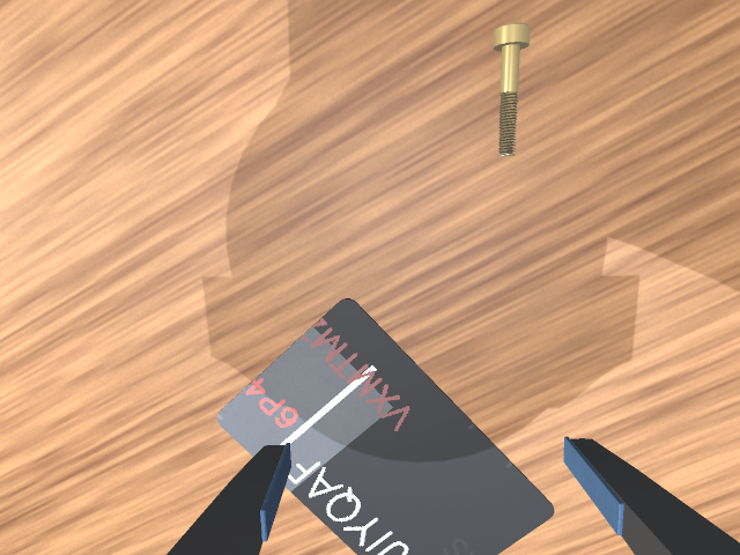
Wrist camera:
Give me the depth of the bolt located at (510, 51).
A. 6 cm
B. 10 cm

B

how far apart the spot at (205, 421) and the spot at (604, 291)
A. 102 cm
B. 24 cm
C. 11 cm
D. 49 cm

C

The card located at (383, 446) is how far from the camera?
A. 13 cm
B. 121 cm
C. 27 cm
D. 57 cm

A

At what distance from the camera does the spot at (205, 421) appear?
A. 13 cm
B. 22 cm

A

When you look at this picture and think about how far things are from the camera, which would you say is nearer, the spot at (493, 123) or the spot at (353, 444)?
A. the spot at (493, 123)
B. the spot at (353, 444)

A

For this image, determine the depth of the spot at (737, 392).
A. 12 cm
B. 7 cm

A

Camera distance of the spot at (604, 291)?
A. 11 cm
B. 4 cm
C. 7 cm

A

